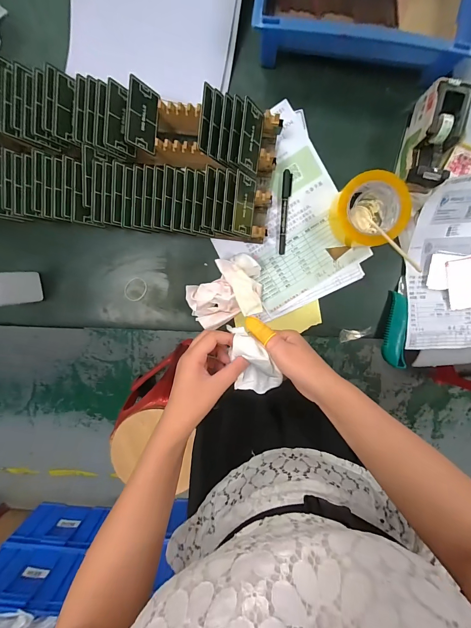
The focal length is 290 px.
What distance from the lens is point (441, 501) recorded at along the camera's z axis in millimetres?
276

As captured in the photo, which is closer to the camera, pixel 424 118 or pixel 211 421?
pixel 424 118

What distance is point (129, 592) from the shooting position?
0.905 feet

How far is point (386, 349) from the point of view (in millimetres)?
514

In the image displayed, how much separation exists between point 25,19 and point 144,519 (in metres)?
0.732

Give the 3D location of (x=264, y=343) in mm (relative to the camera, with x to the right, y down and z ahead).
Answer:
(36, 37, 359)

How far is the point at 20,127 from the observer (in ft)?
1.302

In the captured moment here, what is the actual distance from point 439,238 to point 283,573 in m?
0.527

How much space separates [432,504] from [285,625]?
0.188m

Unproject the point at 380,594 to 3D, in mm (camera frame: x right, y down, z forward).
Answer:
(87, 167, 173)

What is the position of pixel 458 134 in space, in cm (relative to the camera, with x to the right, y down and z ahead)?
(31.1, -25.0, 40.5)

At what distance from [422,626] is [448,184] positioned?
50.3 centimetres

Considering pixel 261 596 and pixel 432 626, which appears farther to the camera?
pixel 261 596

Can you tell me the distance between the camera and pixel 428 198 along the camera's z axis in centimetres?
45.1

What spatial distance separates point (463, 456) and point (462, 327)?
1165 mm

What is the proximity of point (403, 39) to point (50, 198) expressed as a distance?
1.733 feet

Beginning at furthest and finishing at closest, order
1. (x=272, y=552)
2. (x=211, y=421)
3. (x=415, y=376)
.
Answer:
(x=415, y=376)
(x=211, y=421)
(x=272, y=552)

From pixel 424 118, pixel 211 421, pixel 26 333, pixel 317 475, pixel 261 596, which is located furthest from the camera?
pixel 26 333

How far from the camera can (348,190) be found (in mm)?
442

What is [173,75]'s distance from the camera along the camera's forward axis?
583 millimetres

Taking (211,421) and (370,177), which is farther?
(211,421)

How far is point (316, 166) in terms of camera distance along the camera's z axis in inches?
19.15

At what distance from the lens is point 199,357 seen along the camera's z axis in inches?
13.71
